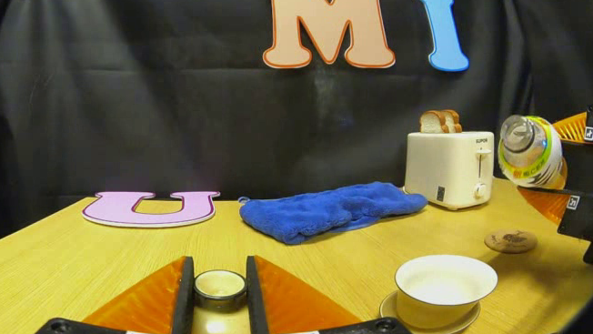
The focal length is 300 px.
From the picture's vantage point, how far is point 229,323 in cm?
9.9

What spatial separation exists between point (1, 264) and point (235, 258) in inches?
12.35

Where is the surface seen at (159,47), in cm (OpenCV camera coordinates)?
(-32.8, -33.3, 60.3)

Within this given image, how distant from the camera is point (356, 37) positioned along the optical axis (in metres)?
0.68

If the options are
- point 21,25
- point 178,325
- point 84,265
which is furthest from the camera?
point 21,25

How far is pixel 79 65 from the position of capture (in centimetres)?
54.1

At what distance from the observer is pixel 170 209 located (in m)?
0.56

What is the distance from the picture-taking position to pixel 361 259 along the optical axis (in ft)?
1.23

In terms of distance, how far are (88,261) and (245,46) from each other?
0.61 metres

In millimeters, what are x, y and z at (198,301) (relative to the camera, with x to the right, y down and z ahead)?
(-37, 66, 107)

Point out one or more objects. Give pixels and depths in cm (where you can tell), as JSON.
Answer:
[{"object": "round coaster", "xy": [510, 241]}, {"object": "white teacup", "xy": [446, 289]}, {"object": "uncapped water bottle", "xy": [529, 151]}, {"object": "cream teacup lid", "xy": [220, 330], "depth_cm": 9.3}, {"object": "wooden table", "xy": [22, 289], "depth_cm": 17.5}, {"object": "white toaster", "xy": [449, 167], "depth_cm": 55.3}]

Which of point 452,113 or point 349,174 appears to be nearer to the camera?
point 452,113

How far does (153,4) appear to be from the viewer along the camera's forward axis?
56.5cm

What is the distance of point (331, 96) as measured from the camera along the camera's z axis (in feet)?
2.33

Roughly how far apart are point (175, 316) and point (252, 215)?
417mm

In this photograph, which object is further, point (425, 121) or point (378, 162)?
point (378, 162)

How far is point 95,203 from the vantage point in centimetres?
52.2

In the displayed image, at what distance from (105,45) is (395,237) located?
80.6cm
